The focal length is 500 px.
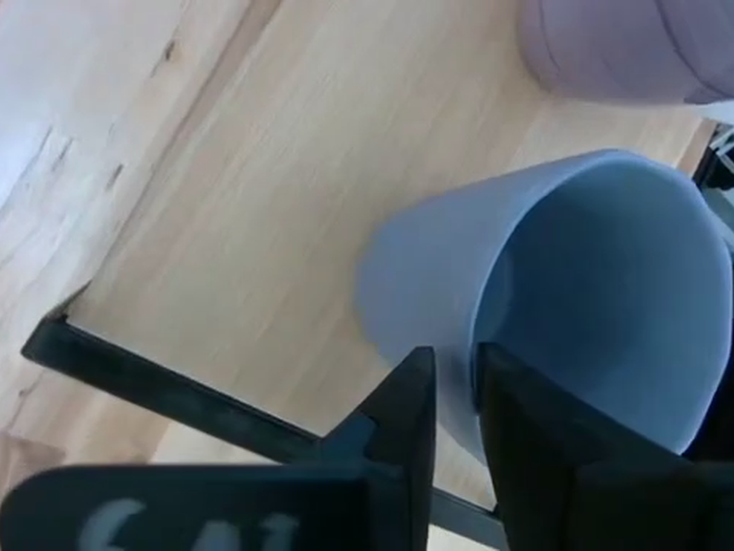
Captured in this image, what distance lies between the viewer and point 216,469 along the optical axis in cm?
3.6

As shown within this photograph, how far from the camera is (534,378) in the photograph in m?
0.083

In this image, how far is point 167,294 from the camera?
0.558 ft

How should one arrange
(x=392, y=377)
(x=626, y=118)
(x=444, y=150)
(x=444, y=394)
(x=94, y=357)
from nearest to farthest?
(x=392, y=377) → (x=444, y=394) → (x=94, y=357) → (x=444, y=150) → (x=626, y=118)

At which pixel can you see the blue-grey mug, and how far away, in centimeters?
(571, 291), 16.2 centimeters

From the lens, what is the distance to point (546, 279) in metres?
0.169

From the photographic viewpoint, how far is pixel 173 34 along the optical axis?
0.967 ft

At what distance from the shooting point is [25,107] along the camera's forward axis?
27.6 centimetres

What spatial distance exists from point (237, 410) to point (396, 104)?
12.2cm

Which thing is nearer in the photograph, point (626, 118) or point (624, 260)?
point (624, 260)

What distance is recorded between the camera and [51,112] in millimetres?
280

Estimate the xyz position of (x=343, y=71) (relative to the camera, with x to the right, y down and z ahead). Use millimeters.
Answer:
(-8, -73, 179)

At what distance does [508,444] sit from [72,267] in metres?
0.287

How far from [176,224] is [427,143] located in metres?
0.097

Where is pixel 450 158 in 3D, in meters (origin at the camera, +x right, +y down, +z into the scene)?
(0.034, -0.047, 0.198)

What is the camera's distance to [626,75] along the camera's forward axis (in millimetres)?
173

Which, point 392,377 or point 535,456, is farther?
point 392,377

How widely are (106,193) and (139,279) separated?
15.4cm
